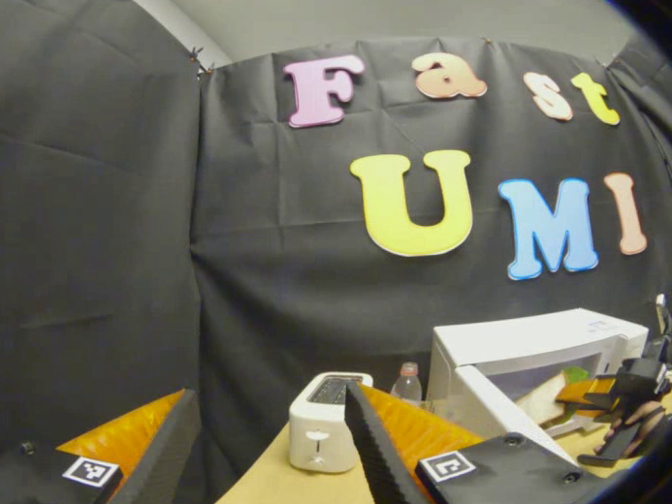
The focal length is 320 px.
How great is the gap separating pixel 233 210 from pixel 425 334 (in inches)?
27.12

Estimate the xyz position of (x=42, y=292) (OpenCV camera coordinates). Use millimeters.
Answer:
(-536, 89, 378)

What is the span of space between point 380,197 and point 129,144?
71.0 cm

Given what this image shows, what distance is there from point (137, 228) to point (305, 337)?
1.841ft

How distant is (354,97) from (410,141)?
277mm

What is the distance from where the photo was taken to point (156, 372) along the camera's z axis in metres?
0.632

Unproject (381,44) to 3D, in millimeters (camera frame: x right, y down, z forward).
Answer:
(242, -929, 973)

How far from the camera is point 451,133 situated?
86.3 centimetres

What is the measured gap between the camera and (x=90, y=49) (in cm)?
46.2

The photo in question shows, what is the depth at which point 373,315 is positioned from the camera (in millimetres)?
811

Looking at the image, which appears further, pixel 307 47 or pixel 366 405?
pixel 307 47

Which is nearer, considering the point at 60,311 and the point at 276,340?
the point at 60,311

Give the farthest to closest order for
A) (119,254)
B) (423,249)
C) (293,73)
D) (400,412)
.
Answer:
(293,73), (423,249), (119,254), (400,412)

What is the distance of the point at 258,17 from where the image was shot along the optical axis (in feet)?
5.792

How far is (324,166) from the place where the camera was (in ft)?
2.928

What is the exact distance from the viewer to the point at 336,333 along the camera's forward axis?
2.664ft

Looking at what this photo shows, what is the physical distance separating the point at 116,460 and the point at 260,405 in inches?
36.78

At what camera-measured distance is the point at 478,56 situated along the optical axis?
882 millimetres

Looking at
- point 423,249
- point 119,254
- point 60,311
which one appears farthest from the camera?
point 423,249

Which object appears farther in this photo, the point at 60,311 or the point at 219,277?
the point at 219,277

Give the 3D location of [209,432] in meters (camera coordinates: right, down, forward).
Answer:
(-0.401, 0.732, 0.852)

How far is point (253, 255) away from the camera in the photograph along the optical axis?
86.1cm

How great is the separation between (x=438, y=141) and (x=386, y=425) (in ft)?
3.071
